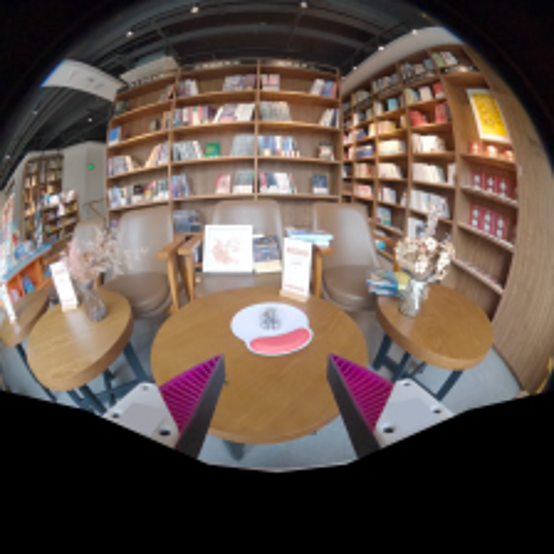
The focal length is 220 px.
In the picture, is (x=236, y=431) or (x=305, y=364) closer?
(x=236, y=431)

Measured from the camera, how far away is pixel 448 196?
1.732 metres

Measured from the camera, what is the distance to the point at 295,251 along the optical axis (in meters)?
0.738

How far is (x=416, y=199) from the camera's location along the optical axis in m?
2.137

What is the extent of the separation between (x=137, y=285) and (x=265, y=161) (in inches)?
72.26

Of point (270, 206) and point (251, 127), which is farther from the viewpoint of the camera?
point (251, 127)

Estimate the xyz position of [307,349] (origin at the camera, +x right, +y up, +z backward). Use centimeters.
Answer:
(8.2, -19.7, -55.1)

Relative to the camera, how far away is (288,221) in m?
2.500

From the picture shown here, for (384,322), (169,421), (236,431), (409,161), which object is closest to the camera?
(169,421)

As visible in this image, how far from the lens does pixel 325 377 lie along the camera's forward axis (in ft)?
1.515

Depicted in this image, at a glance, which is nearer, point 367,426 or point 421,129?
point 367,426

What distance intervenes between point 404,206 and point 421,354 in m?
2.545

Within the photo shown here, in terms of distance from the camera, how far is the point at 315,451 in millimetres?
659

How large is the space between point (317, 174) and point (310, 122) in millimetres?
681

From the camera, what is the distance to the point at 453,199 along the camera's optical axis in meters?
1.666

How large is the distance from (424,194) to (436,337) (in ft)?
7.344

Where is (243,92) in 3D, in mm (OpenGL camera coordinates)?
(-330, 1807, -1521)

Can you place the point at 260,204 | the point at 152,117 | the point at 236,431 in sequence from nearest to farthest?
the point at 236,431 → the point at 260,204 → the point at 152,117

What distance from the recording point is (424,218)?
224.6cm

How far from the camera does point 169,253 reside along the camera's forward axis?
3.124ft

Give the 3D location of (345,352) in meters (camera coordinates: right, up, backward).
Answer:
(0.182, -0.205, -0.537)

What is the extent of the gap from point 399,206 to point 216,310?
2843 mm

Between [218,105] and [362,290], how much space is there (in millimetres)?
2288
